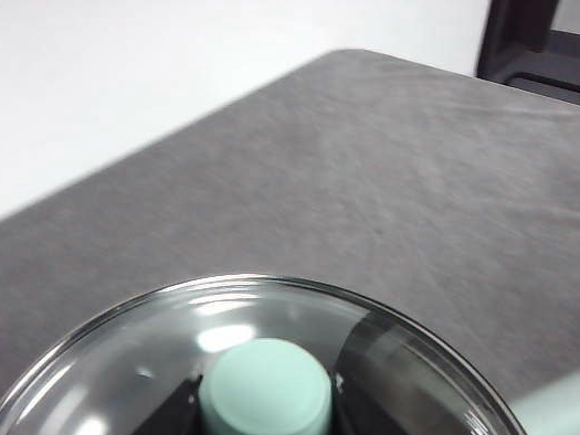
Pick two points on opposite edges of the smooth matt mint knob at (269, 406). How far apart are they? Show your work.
Actual size ≈ 2.5 cm
Edge pixels: (201, 406), (329, 406)
Size in the image = 329 - 201 = 128 px
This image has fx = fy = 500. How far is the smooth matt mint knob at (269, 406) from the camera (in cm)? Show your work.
Depth = focal length * actual size / size in the image = 500 * 2.5 / 128 = 9.8 cm
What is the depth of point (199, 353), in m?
0.169
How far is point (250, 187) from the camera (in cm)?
50.9
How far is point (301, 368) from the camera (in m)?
0.104
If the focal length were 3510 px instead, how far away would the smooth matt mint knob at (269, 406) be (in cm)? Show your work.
Depth = focal length * actual size / size in the image = 3510 * 2.5 / 128 = 68.6 cm
